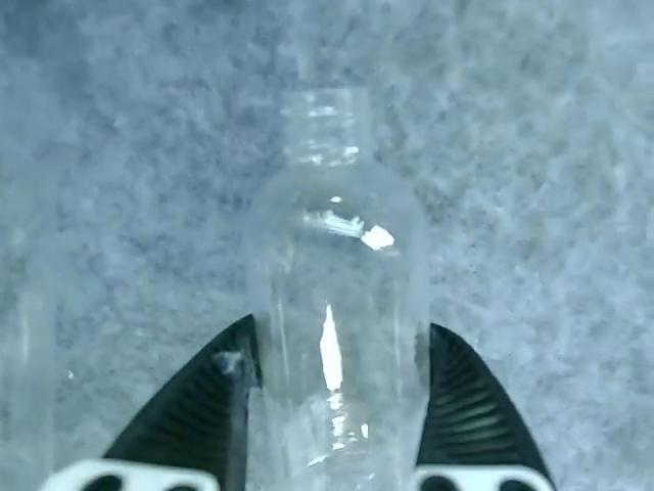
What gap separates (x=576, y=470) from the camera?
15.1 cm

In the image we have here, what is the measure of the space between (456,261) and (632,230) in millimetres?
49

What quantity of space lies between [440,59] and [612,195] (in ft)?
0.20

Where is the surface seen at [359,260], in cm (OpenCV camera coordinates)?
(0.5, 0.4, 11.8)

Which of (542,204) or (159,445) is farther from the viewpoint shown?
(542,204)

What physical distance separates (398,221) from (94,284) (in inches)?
3.23

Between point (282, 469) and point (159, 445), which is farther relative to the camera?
point (282, 469)

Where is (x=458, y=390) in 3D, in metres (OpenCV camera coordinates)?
(0.025, 0.029, 0.094)

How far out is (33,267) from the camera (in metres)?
0.12

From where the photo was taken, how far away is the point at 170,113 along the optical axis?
11.2 centimetres

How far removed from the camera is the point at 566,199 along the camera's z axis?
0.12m

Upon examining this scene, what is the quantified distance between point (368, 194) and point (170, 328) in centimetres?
6.6

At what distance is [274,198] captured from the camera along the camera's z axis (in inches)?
4.57

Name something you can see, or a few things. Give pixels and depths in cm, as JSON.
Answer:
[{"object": "carpet", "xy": [531, 123], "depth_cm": 11.7}]

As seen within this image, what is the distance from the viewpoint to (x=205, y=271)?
0.12 m

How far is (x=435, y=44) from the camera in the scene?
11.1 cm

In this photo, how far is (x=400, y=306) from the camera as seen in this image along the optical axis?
0.401ft

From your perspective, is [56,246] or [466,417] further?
[56,246]
